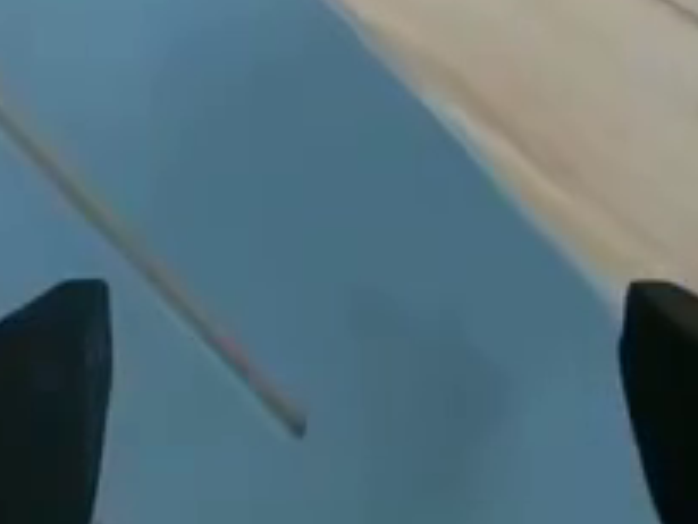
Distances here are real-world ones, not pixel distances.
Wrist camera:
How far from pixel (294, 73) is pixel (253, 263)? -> around 1.0 inches
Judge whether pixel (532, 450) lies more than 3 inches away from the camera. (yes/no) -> yes
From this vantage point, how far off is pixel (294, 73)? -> around 5.2 inches
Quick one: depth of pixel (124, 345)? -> around 5.8 inches
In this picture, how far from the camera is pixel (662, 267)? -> around 5.2 inches
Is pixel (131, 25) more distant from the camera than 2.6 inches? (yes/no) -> yes
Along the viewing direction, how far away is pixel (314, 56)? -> around 5.1 inches
